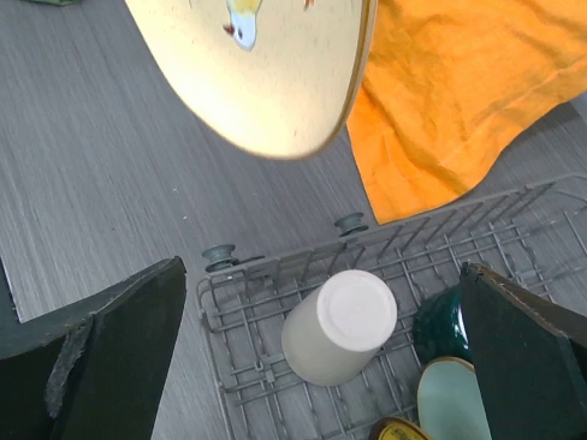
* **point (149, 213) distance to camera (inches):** 19.8
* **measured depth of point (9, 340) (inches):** 3.4
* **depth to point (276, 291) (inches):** 18.9
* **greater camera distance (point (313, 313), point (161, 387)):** point (313, 313)
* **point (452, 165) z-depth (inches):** 20.1
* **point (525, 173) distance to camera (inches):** 22.2
